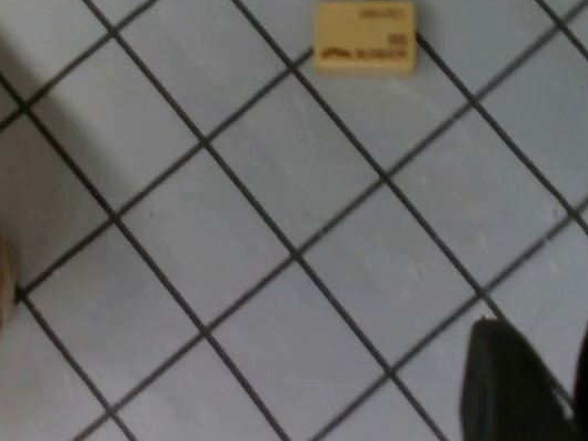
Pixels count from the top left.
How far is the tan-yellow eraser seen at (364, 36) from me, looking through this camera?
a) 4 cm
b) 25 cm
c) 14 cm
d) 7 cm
b)

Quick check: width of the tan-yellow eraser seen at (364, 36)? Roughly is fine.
4 cm

